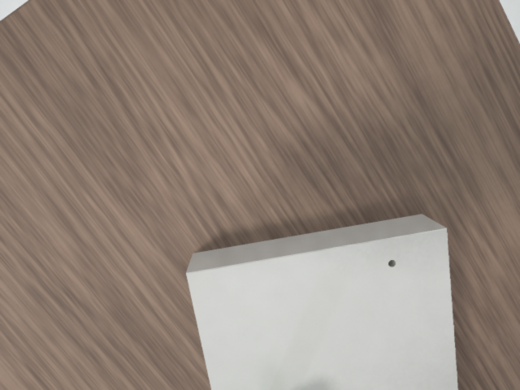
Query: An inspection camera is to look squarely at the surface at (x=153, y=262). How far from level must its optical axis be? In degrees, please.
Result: 90
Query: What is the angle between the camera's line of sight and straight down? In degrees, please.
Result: 12
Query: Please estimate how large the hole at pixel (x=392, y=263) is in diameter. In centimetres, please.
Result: 0.4
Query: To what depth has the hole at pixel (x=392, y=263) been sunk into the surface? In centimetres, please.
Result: 0.5
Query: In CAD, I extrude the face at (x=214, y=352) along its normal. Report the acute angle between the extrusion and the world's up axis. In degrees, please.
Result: 0
